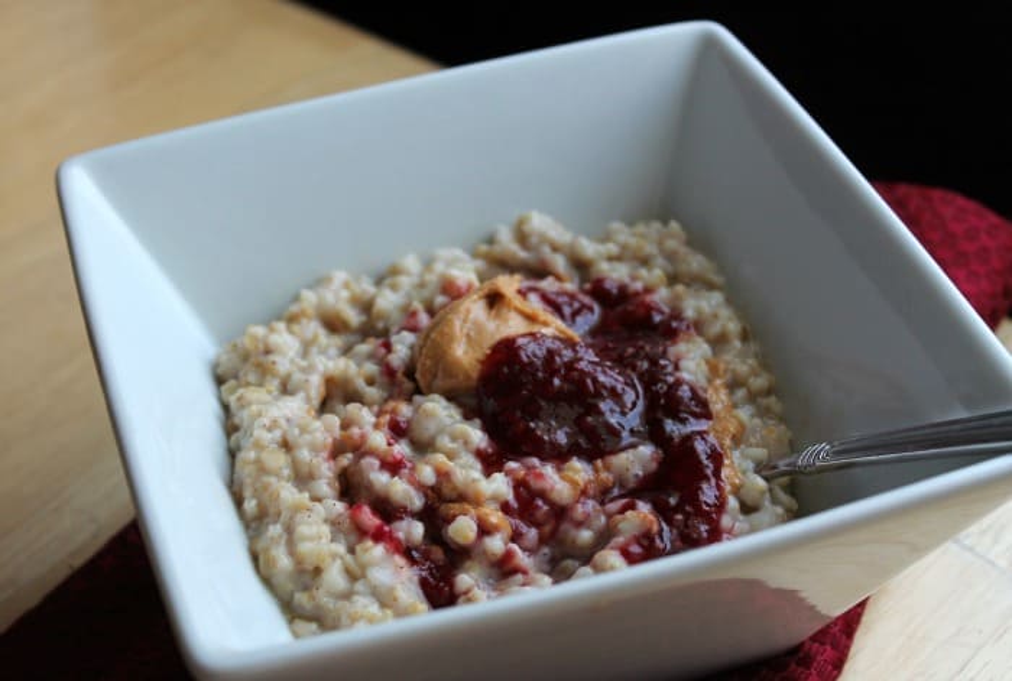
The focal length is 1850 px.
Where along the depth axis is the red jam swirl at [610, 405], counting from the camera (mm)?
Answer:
321 millimeters
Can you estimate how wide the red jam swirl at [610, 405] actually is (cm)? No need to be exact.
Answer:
5 centimeters
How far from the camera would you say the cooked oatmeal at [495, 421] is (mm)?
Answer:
323 millimeters
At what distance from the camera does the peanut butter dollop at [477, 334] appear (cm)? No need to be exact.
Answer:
33 centimeters
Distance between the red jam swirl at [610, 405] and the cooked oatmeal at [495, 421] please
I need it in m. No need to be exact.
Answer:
0.02 meters
